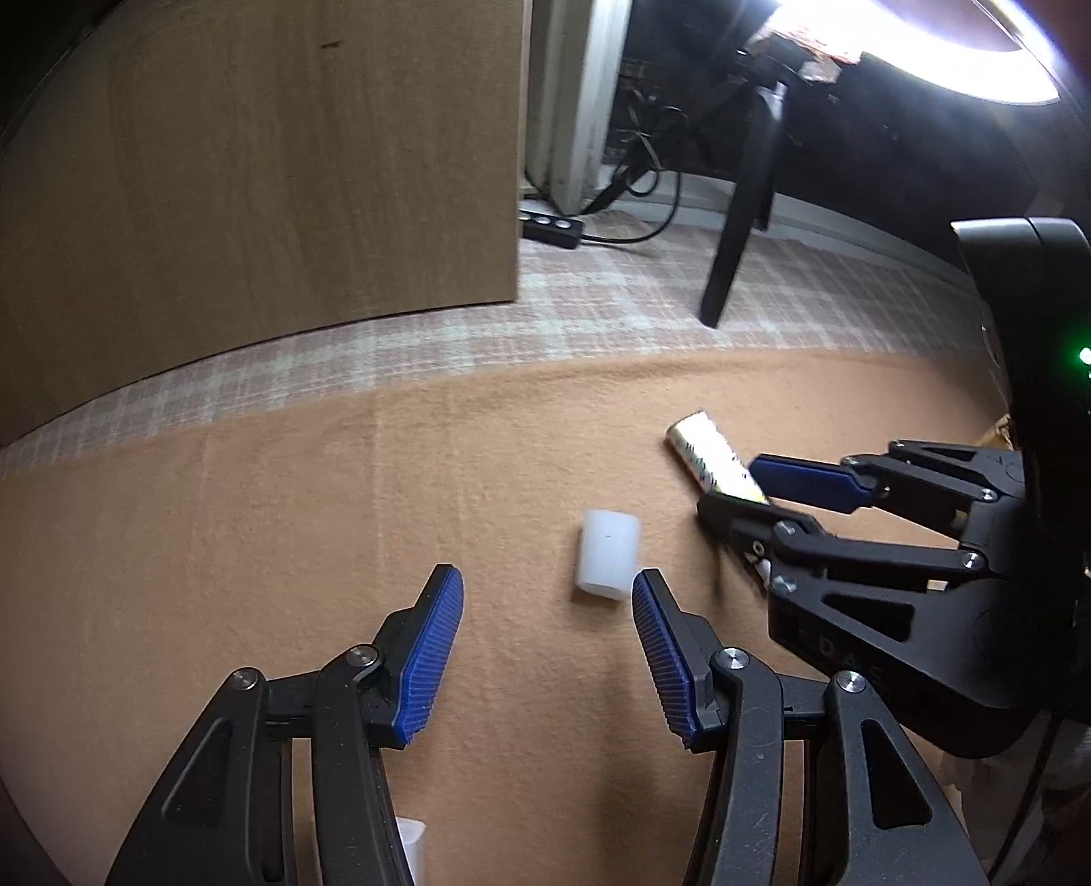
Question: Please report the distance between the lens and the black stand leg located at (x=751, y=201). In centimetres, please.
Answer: 18.5 cm

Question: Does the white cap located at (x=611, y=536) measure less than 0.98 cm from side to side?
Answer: No

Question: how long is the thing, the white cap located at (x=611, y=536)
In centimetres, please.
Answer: 3.0 cm

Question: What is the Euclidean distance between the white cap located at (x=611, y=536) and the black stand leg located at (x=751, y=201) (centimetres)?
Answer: 20.4 cm

